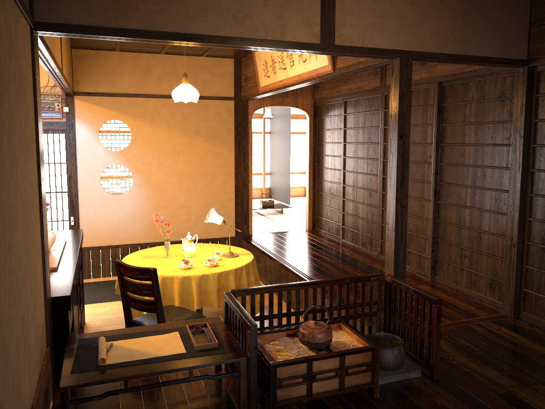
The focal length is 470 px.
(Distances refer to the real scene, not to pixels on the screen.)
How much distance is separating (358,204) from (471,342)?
2.93 metres

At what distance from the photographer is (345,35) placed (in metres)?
3.09

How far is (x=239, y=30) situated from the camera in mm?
2843

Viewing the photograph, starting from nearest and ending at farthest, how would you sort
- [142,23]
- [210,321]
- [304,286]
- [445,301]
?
[142,23] < [210,321] < [304,286] < [445,301]

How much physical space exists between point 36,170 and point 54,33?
746 mm

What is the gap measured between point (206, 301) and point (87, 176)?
302 cm

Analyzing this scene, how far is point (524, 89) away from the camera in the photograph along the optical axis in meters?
3.66

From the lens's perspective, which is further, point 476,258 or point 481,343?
point 476,258

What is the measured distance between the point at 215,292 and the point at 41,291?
192cm

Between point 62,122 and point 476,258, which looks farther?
point 62,122

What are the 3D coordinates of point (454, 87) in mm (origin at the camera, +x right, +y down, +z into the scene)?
(1725, -979, 4478)

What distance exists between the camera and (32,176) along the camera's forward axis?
2.27 m

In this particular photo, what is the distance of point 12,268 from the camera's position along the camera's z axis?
1.70 m

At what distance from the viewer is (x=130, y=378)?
2.21m

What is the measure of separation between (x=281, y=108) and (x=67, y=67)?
6151mm

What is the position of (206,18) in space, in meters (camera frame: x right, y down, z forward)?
(-0.39, -1.01, 2.77)

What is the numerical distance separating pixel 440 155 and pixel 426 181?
1.01 ft

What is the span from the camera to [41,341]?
93.1 inches

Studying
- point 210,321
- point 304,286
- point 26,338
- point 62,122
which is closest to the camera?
point 26,338

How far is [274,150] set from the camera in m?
11.2

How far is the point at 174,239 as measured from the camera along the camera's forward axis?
6.74 metres

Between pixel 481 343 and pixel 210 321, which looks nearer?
pixel 210 321

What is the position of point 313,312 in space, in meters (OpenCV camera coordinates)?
(0.27, 0.82, 3.16)
